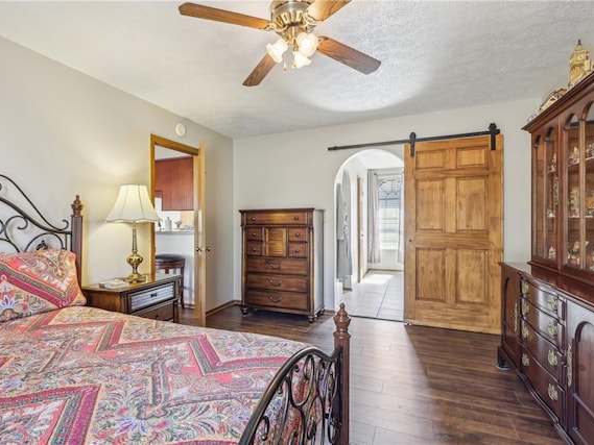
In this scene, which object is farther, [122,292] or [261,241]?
[261,241]

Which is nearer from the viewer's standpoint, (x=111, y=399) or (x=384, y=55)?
(x=111, y=399)

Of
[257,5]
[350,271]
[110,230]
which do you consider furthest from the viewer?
[350,271]

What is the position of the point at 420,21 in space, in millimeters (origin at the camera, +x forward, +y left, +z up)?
(1981, -767, 1262)

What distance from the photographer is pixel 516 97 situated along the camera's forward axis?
3334mm

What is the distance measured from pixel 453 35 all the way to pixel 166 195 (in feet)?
15.7

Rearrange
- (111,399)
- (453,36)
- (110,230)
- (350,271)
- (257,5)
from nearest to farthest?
(111,399), (257,5), (453,36), (110,230), (350,271)

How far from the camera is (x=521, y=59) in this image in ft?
8.32

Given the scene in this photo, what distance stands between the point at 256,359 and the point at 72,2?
2.17 meters

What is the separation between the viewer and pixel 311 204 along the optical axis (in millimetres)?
4265

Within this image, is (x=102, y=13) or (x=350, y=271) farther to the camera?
(x=350, y=271)

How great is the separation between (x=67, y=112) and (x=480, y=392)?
149 inches

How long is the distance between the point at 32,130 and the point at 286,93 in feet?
6.87

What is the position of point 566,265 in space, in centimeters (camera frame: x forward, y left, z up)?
(202, -168, -27)

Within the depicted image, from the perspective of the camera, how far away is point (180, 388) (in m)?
0.99

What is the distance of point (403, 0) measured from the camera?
179cm

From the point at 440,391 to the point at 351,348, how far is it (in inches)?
35.2

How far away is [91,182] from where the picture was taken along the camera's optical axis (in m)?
2.58

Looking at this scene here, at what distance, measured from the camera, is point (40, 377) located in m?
1.04

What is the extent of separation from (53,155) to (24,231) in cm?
61

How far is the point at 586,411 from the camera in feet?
5.09

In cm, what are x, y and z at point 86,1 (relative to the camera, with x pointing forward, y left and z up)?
(170, 120, 125)

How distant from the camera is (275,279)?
3.92 metres
